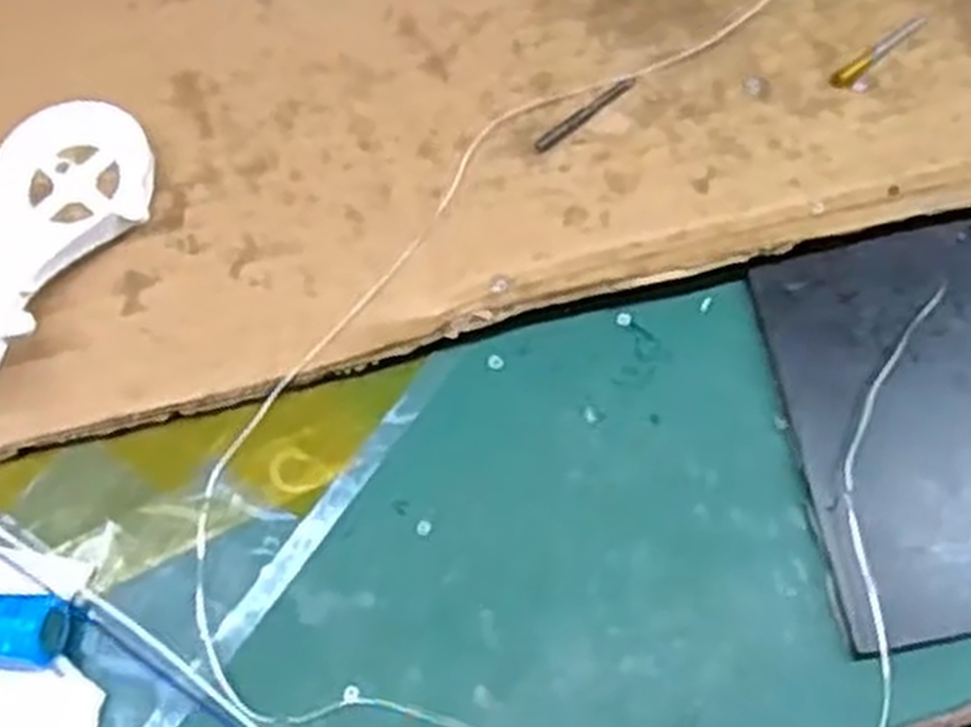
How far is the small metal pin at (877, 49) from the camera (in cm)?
37.1
